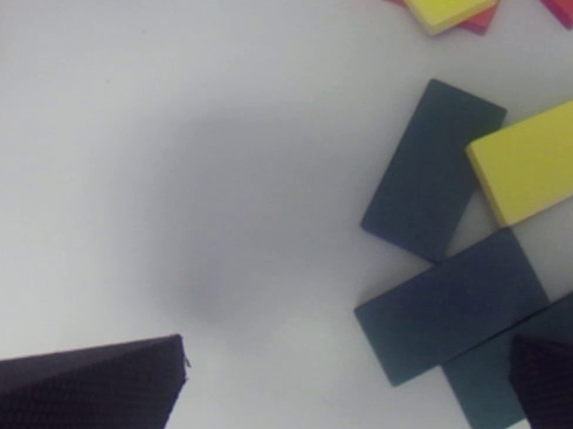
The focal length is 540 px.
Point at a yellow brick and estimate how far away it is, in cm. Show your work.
Location: (552, 154)
Edge pixels: (534, 114), (572, 195)
Apparent size = √((572 - 534)² + (195 - 114)²) = 89 px
Real size ≈ 2.1 cm
Distance = focal length · real size / apparent size = 540 · 2.1 / 89 = 12.7 cm
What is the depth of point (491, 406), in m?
0.116
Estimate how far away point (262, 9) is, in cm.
14.8
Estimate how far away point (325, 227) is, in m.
0.134
